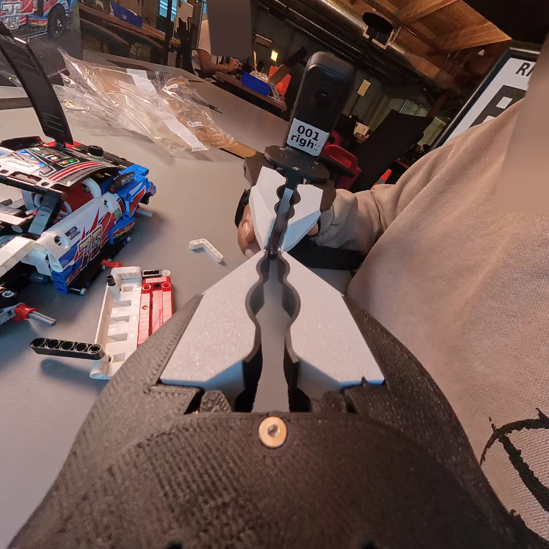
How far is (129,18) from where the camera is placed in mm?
2550

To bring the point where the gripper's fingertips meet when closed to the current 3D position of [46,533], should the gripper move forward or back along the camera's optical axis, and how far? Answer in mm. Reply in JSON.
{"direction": "back", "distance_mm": 113}

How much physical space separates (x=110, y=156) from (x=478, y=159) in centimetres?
40.2

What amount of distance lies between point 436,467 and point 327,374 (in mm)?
28

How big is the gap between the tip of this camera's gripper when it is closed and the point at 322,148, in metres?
0.17

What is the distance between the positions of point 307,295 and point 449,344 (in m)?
0.16

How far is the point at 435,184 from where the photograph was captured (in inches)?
10.23

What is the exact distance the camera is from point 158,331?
0.259 ft

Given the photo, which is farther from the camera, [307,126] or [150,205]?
[150,205]

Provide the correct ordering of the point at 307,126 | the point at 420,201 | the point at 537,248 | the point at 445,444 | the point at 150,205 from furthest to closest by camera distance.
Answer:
the point at 150,205, the point at 420,201, the point at 307,126, the point at 537,248, the point at 445,444

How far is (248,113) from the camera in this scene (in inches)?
42.81

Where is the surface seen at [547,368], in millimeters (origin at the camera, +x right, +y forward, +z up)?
(158, 134, -55)

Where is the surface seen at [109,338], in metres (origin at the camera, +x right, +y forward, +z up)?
(-0.120, 0.169, -0.047)

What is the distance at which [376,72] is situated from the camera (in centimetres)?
490.4

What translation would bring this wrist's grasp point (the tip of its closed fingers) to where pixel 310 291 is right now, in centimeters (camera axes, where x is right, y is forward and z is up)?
(1.6, -5.4, -2.2)

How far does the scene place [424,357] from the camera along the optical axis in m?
0.20

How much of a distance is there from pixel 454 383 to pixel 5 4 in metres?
0.77

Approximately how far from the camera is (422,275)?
230 mm

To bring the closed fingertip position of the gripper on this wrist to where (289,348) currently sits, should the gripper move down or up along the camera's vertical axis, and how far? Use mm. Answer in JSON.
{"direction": "down", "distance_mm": 38}

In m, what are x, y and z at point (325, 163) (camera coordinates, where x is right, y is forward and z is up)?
(0.218, 0.982, 0.475)

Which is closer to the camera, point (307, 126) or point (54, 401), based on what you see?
point (54, 401)

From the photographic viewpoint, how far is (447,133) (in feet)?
1.98

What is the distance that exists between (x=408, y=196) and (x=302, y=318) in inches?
13.77

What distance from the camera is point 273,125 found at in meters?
1.09

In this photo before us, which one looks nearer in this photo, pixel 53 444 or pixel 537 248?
pixel 53 444

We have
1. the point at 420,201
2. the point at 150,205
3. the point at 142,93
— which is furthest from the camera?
the point at 142,93

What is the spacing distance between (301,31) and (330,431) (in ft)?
22.07
